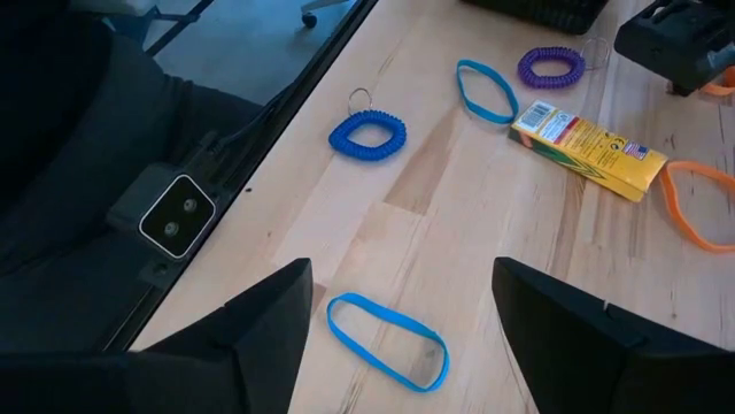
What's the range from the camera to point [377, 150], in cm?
27.5 centimeters.

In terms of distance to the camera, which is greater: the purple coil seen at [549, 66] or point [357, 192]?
The purple coil seen at [549, 66].

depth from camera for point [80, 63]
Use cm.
45.5 centimeters.

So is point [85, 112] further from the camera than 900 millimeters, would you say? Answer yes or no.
No.

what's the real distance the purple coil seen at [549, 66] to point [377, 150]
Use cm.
17.2 centimeters.

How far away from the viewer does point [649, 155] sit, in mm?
244 millimeters.

